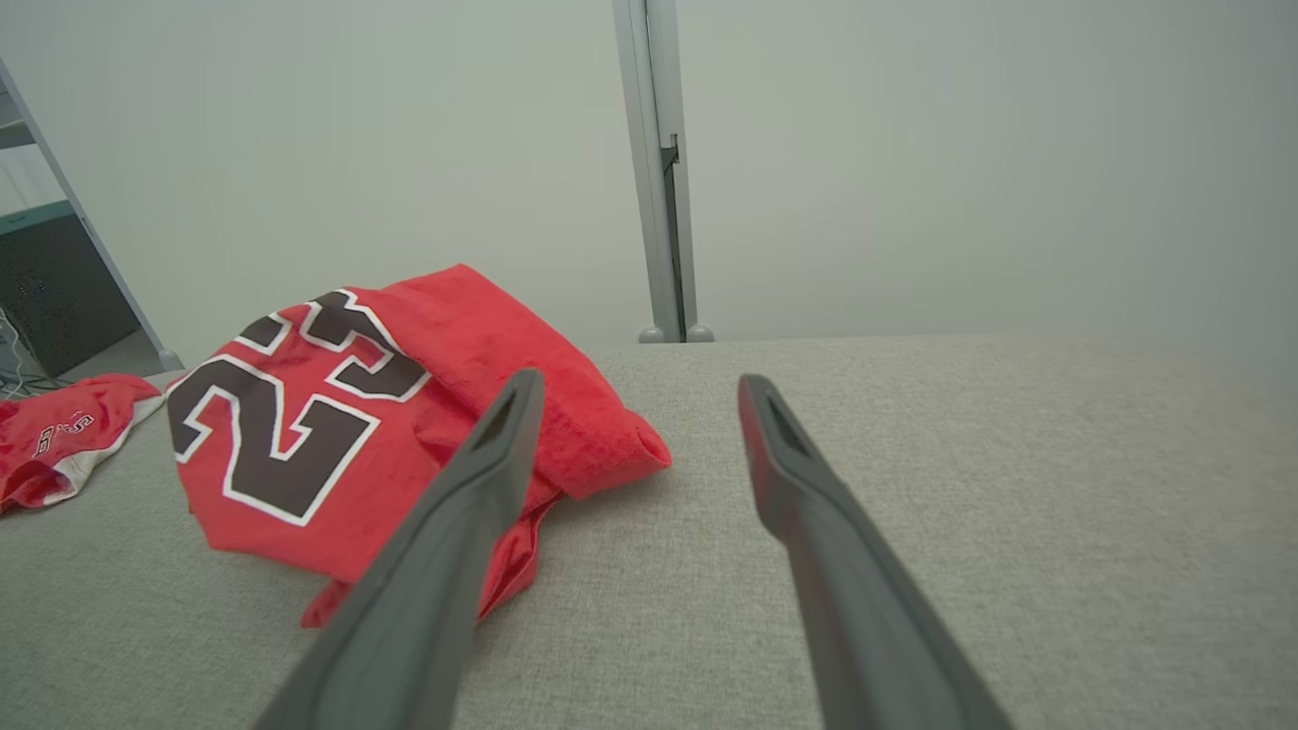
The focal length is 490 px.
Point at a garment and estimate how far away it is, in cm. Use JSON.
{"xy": [327, 412], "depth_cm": 17.9}
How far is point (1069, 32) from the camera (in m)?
0.471
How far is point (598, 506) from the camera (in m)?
0.250
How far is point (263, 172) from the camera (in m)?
0.703
